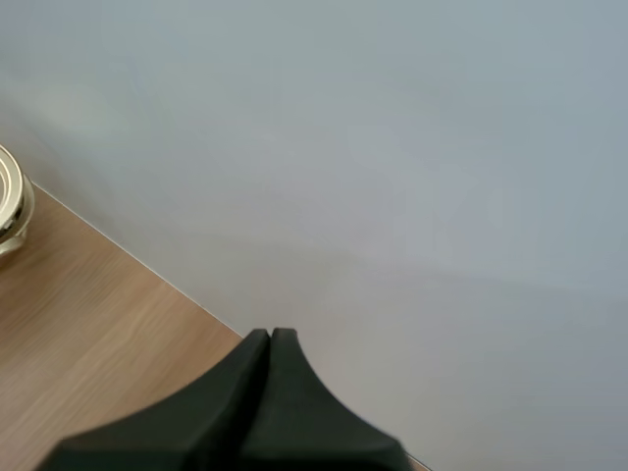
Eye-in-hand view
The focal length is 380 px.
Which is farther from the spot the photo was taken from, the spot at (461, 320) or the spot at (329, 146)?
the spot at (461, 320)
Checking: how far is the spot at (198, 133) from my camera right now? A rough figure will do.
approx. 29 centimetres
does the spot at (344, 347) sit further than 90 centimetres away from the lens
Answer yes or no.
no
